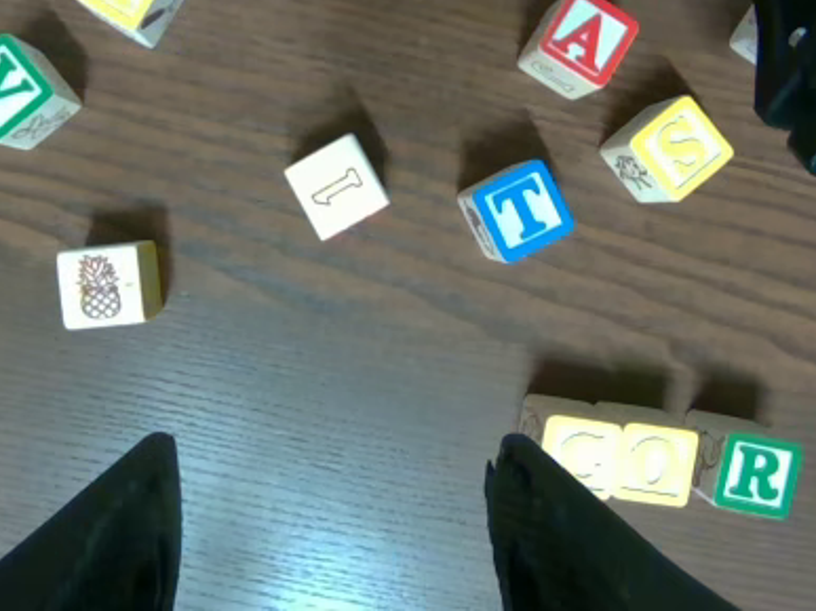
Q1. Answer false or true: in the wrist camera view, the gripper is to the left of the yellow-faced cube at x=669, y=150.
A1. true

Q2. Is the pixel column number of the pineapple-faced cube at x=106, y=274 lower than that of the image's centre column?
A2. yes

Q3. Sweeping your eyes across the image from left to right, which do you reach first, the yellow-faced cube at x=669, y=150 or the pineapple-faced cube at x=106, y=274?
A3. the pineapple-faced cube

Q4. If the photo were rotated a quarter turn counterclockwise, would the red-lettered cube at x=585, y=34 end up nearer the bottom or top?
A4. top

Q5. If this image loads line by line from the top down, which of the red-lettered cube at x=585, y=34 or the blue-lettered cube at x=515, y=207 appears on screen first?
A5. the red-lettered cube

